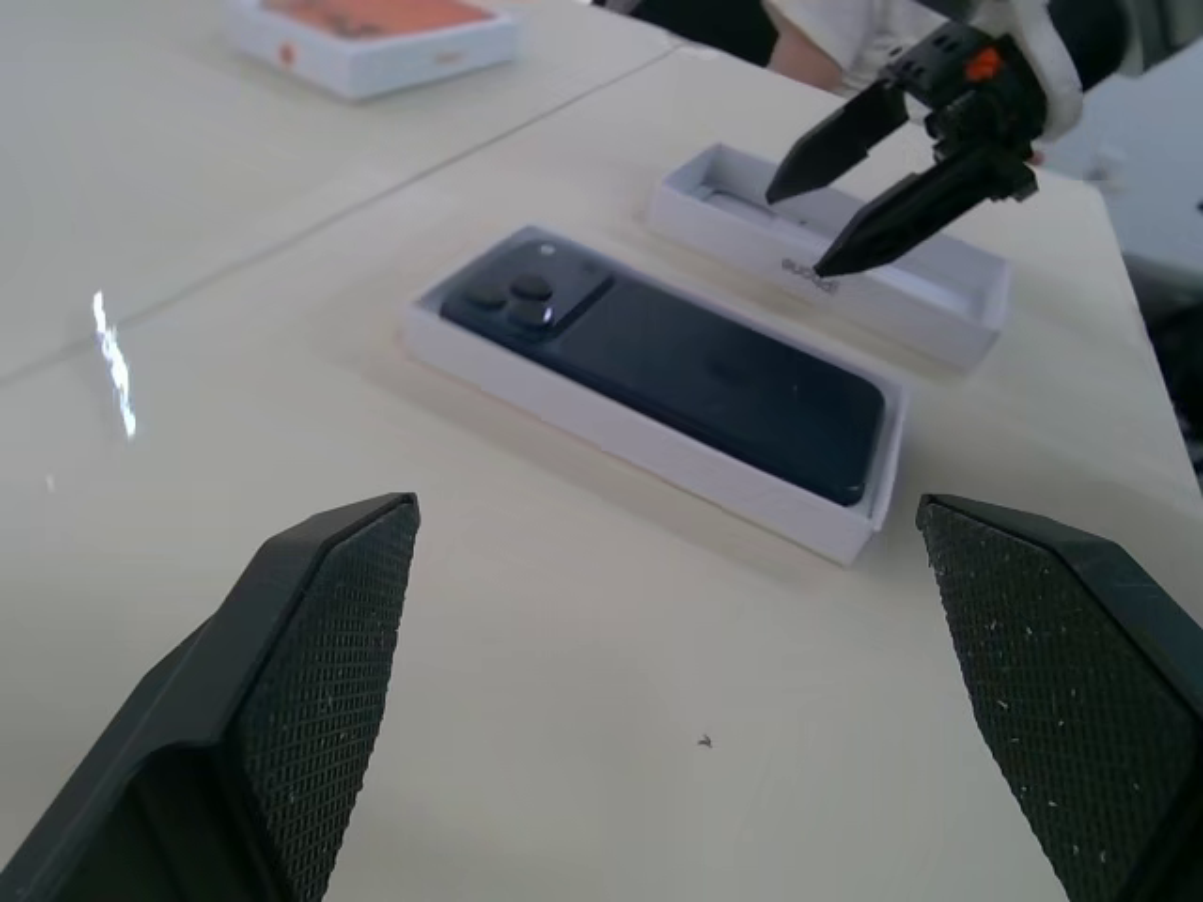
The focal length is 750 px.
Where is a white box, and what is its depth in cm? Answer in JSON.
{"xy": [833, 530], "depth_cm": 23.3}
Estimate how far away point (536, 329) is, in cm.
24.9
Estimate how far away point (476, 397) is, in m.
0.26
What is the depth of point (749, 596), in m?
0.23
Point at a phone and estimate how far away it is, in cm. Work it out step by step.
Location: (771, 404)
Opposite edges: (474, 269), (872, 451)
Size in the image = √((872 − 474)² + (451 − 269)²) = 438 px
Real size ≈ 15.4 cm
Distance = focal length × real size / size in the image = 750 × 15.4 / 438 = 26.4 cm
